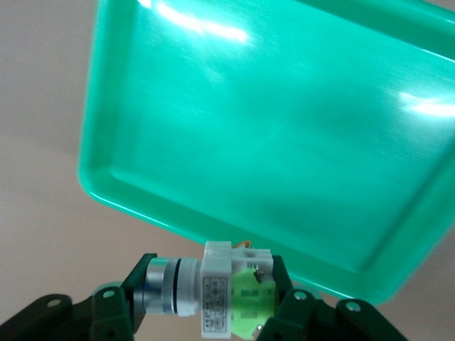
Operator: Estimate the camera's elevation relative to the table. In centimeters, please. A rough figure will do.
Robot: 25
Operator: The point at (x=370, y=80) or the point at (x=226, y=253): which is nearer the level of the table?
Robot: point at (x=370, y=80)
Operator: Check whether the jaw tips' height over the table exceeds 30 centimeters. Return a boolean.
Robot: false
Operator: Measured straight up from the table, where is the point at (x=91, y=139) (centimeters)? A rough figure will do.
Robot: 2
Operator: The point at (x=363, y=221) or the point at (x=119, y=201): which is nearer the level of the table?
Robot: point at (x=363, y=221)
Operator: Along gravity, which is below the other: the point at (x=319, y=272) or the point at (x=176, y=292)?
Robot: point at (x=319, y=272)
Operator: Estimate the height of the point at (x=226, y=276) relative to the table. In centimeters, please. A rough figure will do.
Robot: 16
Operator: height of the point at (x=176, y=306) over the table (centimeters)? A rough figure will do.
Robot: 17
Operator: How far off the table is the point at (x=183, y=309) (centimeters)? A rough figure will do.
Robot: 16
